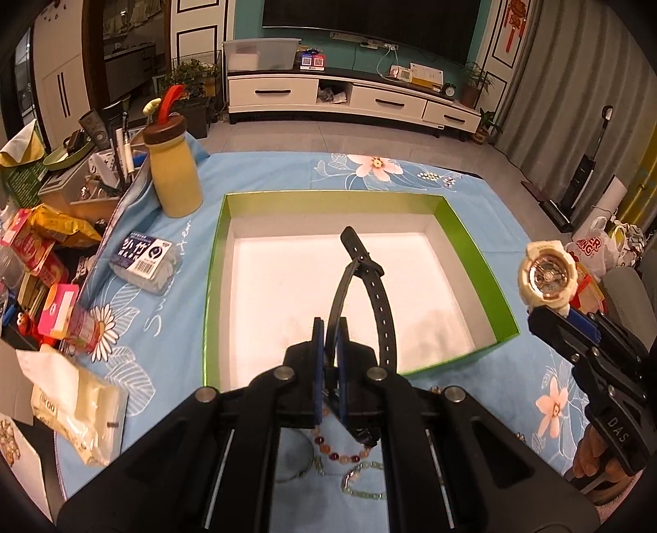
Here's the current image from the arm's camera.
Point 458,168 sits 1.56 m from the camera.
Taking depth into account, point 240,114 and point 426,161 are 1.33 m apart.
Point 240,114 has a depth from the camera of 1.48 m.
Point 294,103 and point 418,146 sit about 0.94 m from each other.
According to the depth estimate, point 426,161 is 1.52 m from the camera.
